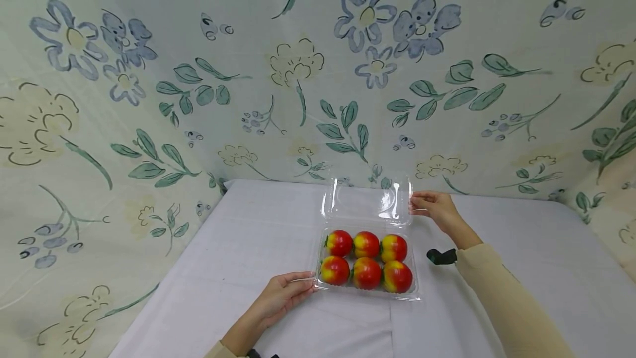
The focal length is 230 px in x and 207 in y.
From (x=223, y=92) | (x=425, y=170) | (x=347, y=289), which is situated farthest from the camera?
(x=425, y=170)

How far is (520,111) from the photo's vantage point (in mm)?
498

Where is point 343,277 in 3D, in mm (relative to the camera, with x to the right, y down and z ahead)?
(62, 227, 482)

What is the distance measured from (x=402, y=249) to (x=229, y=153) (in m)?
0.57

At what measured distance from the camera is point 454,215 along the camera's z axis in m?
0.49

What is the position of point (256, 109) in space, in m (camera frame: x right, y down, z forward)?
(-0.142, -0.193, 0.584)

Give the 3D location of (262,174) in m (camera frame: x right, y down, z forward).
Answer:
(-0.170, -0.018, 0.777)

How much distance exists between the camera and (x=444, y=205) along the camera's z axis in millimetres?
512

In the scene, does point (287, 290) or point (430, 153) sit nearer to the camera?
point (287, 290)

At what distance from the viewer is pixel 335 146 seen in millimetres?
633

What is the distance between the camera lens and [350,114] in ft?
1.85

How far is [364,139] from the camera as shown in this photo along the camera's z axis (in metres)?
0.61

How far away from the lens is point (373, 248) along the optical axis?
0.52 metres

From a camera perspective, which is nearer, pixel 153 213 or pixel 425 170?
pixel 153 213

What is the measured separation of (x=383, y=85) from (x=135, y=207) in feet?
1.94

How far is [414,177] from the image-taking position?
67.4 centimetres

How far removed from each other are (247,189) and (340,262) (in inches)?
16.57

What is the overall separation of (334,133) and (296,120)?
10.4 centimetres

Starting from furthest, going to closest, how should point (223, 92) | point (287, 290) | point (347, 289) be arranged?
point (223, 92)
point (347, 289)
point (287, 290)

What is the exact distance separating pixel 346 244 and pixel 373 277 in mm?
93

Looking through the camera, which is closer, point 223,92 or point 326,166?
point 223,92

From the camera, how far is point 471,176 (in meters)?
0.64

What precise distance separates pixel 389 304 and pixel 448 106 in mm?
485
